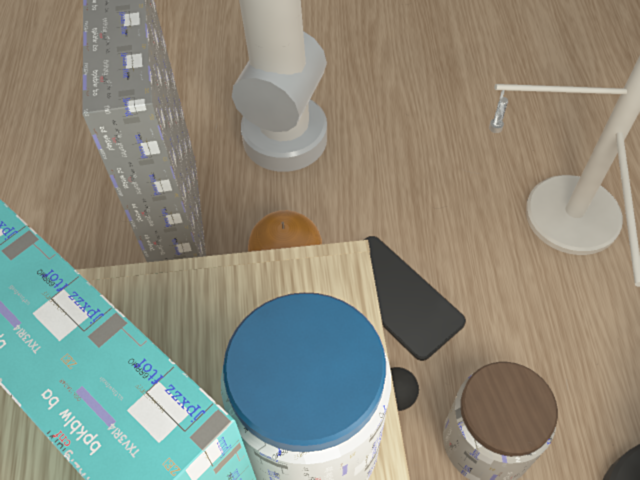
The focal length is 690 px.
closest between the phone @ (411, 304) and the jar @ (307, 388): The jar.
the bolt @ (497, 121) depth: 0.641 meters.
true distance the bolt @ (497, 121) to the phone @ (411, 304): 0.221 meters.
